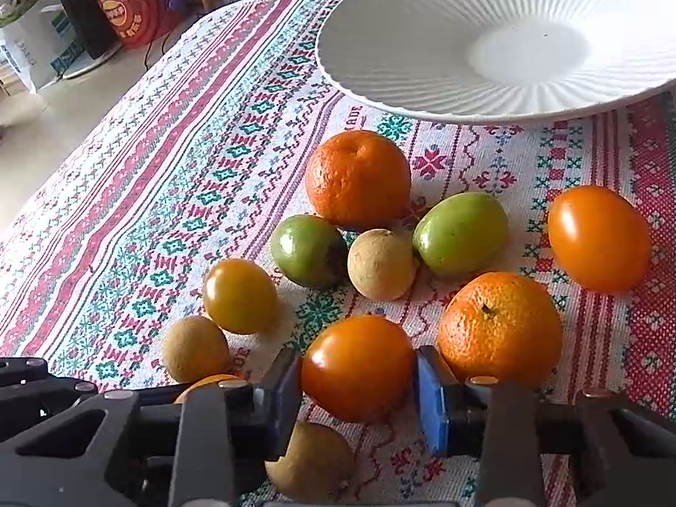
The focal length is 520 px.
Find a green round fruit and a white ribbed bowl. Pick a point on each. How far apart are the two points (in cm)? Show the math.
Green round fruit: at (308, 248), depth ≈ 19.0 cm
White ribbed bowl: at (533, 21), depth ≈ 26.5 cm
Gap across the image ≈ 17.3 cm
Depth gap = 26.5 − 19.0 = 7.5 cm
Distance = √(gap across the image² + depth gap²) = √(17.3² + 7.5²) = 18.9 cm
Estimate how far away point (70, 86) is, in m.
1.538
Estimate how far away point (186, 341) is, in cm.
17.8
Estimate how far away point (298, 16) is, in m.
0.386
